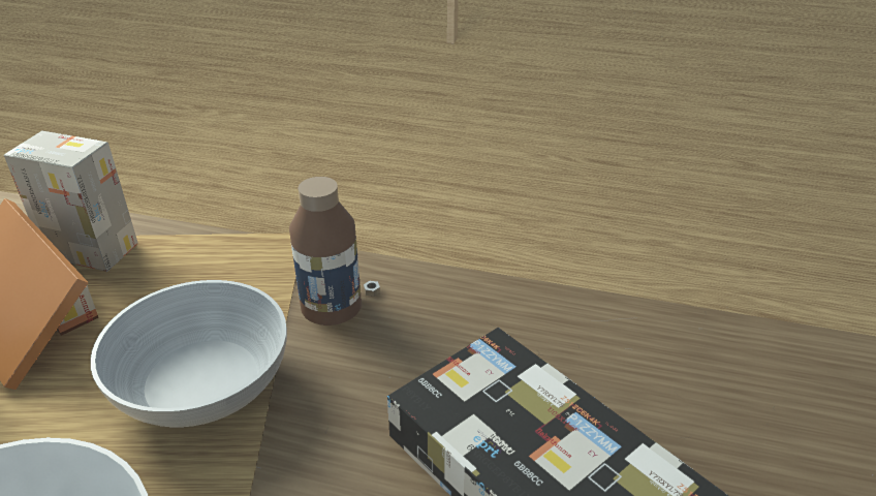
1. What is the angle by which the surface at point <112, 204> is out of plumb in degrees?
0
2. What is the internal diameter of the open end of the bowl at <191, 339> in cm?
13.0
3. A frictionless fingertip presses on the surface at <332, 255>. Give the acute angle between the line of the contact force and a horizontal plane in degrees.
1
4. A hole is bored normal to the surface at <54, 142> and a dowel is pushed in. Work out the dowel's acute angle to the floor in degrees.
90
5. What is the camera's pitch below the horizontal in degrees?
36
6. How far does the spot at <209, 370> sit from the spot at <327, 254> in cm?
12.6
